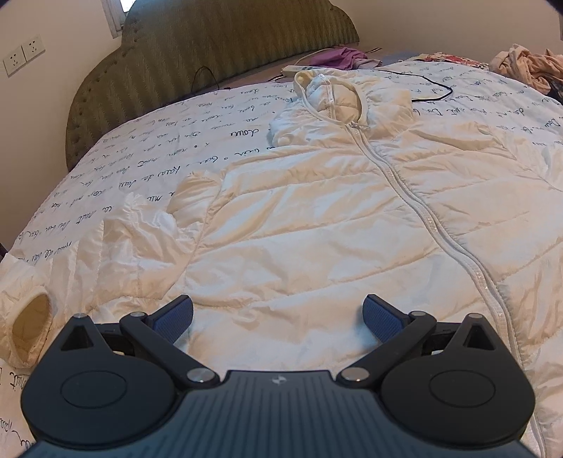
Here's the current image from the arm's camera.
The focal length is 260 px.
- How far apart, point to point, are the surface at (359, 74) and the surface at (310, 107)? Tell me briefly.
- About 5.9 inches apart.
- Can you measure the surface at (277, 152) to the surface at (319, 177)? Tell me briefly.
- Best guess: 2.4 inches.
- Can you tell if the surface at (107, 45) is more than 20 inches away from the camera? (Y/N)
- Y
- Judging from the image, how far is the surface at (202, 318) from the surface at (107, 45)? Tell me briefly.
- 42.8 inches
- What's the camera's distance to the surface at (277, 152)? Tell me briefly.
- I'd estimate 10.9 inches.
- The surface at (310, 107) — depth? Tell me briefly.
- Looks like 13.7 inches.
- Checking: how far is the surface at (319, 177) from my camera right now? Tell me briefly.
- That's 9.7 inches.
